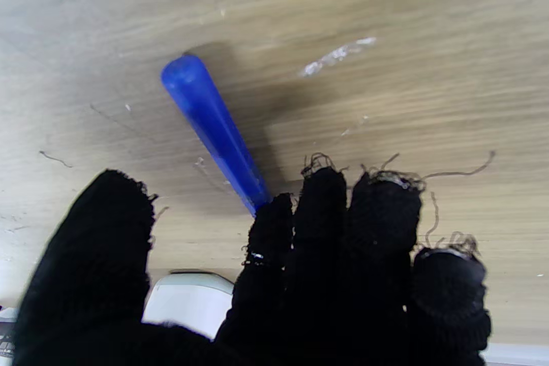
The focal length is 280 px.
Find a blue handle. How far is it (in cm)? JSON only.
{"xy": [187, 82], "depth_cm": 8.2}
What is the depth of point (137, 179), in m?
0.15
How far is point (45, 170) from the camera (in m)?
0.15
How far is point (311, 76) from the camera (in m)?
0.09
